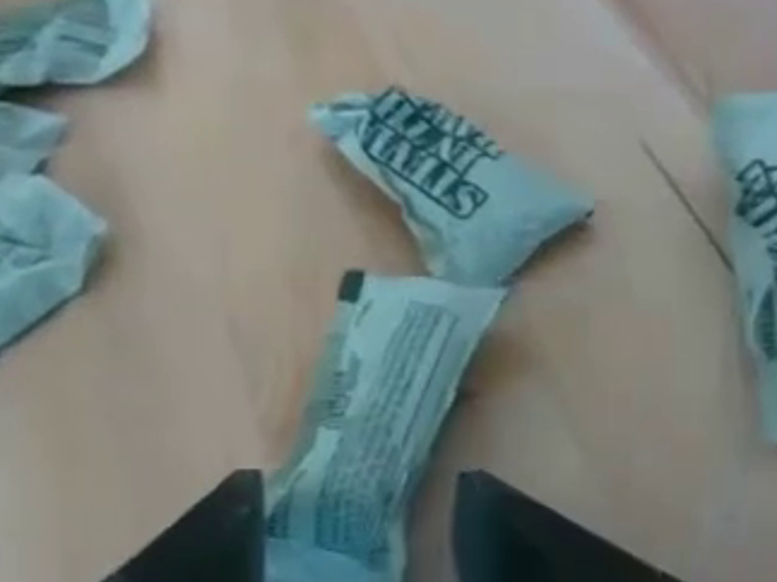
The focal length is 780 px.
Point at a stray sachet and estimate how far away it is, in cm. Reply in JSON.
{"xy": [487, 205], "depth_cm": 12.4}
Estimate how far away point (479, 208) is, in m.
0.12
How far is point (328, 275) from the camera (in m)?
0.13
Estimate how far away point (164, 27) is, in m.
0.17
